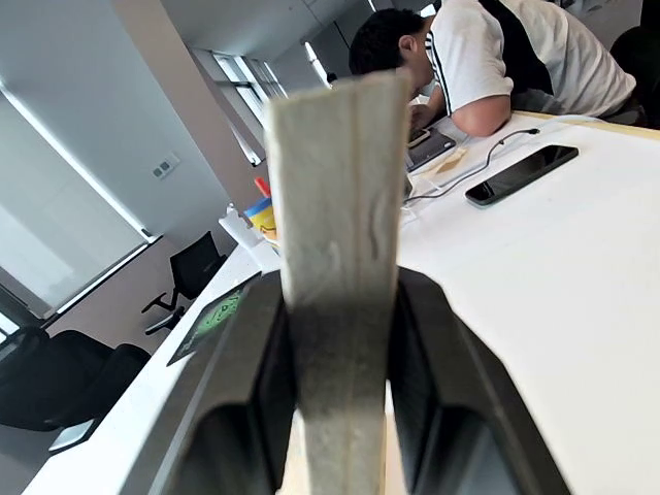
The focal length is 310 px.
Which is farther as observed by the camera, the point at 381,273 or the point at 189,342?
the point at 189,342

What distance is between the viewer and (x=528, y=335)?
0.287 meters

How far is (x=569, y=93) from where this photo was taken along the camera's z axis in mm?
781

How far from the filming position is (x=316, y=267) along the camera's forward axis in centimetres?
6.6

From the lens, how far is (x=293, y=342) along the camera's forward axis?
72 mm

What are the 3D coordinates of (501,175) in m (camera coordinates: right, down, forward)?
(0.280, -0.146, 0.531)

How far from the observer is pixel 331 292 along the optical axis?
0.068 metres

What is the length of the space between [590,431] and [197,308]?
1.049 m

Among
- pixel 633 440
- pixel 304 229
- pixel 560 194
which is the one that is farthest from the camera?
pixel 560 194

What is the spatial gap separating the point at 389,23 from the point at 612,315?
958 millimetres

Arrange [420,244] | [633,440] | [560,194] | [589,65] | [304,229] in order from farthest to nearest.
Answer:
[589,65]
[420,244]
[560,194]
[633,440]
[304,229]

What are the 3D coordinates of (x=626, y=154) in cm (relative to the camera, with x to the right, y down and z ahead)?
(37.7, -14.0, 40.2)

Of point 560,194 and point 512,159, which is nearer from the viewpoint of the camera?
point 560,194

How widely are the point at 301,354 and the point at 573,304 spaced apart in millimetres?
310

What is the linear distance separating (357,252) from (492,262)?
0.378m

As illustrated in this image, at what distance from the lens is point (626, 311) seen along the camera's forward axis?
0.832ft

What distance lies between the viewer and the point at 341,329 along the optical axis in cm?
7.1

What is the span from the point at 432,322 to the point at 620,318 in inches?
11.19

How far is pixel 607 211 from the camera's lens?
1.136ft

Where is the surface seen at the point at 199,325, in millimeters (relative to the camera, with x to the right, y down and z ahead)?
(-384, 178, 883)

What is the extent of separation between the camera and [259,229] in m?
0.563

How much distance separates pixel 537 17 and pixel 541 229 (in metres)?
0.700

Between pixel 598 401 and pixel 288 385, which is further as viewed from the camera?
pixel 598 401
